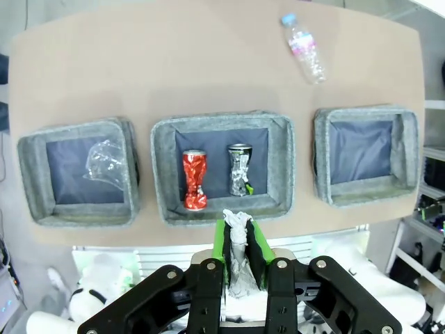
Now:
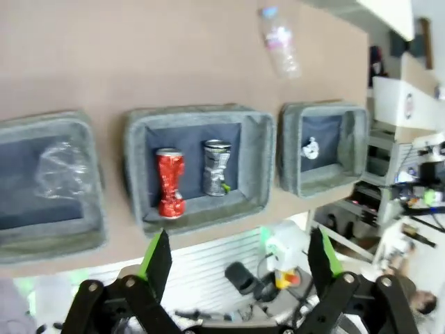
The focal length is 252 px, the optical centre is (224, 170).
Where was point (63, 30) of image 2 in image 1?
[109, 57]
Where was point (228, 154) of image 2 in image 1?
[247, 156]
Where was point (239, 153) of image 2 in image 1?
[267, 158]
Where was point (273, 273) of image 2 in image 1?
hidden
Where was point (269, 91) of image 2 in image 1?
[298, 97]
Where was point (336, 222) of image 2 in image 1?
[422, 251]
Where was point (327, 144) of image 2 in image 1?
[377, 153]
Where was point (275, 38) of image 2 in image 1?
[295, 44]
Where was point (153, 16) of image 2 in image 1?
[178, 39]
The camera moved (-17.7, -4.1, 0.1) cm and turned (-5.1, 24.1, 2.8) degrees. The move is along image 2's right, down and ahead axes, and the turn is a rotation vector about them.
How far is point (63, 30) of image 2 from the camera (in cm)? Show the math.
In image 1: (109, 57)
Lens distortion: too large to triangulate
Depth by eye: about 31.4 cm
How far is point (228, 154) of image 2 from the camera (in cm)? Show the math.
In image 1: (247, 156)
Lens distortion: small
Without the rotation = (247, 156) rotated by (5.1, -24.1, -2.8) degrees = (136, 133)
Shift in x = 136 - 228 = -92 px
Pixels from centre = 136 - 224 = -88 px
Depth = (focal length * move right - pixels from centre * move ahead) / shift = (252 * (-17.7) - (-88) * 0.1) / (-92) = (-4460.4 - (-8.8)) / (-92) = -4451.6 / (-92) = 48.4 cm
